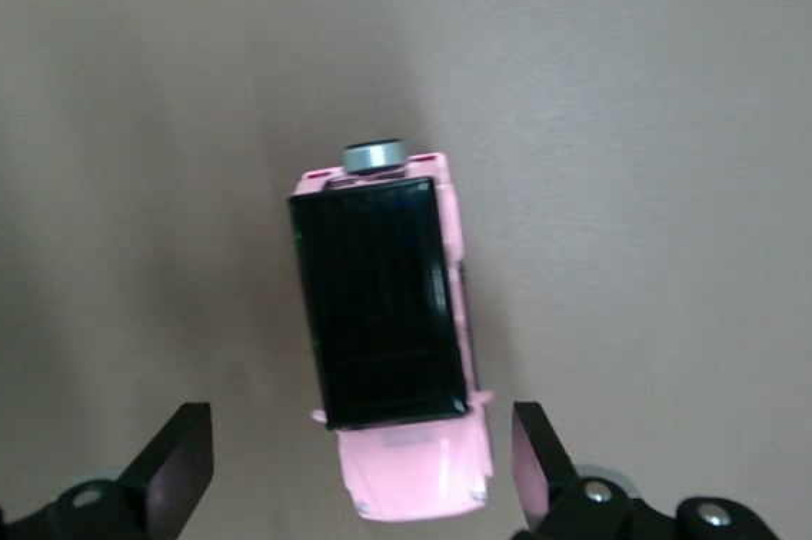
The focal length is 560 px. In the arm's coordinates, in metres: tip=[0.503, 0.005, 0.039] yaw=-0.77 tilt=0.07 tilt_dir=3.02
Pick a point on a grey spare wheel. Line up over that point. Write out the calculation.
Grey spare wheel: pixel (373, 155)
Where the gripper would land: (362, 416)
Error right in the picture ≈ 0.003 m
Error up in the picture ≈ 0.077 m
Picture right, in the arm's axes = (cos(yaw), sin(yaw)) = (cos(-0.77), sin(-0.77)) = (0.718, -0.696)
Picture up, in the arm's axes = (-sin(yaw), cos(yaw)) = (0.696, 0.718)
Move = error right × picture right + error up × picture up = 0.003 × (0.718, -0.696) + 0.077 × (0.696, 0.718) = (0.056, 0.053) m
Target = tip + move = (0.503, 0.005) + (0.056, 0.053) = (0.559, 0.058) m
Length of the move = √(0.056² + 0.053²) = 0.077 m
Lined up already (within 0.02 m)? 0.077 ≥ 0.02, so no
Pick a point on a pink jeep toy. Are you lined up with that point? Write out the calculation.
Pink jeep toy: pixel (396, 352)
Where the gripper would land: (362, 416)
Error right in the picture ≈ 0.011 m
Error up in the picture ≈ 0.020 m
Picture right, in the arm's axes = (cos(yaw), sin(yaw)) = (cos(-0.77), sin(-0.77)) = (0.718, -0.696)
Picture up, in the arm's axes = (-sin(yaw), cos(yaw)) = (0.696, 0.718)
Move = error right × picture right + error up × picture up = 0.011 × (0.718, -0.696) + 0.020 × (0.696, 0.718) = (0.022, 0.007) m
Target = tip + move = (0.503, 0.005) + (0.022, 0.007) = (0.525, 0.012) m
Length of the move = √(0.022² + 0.007²) = 0.023 m
Lined up (within 0.02 m)? 0.023 ≥ 0.02, so no
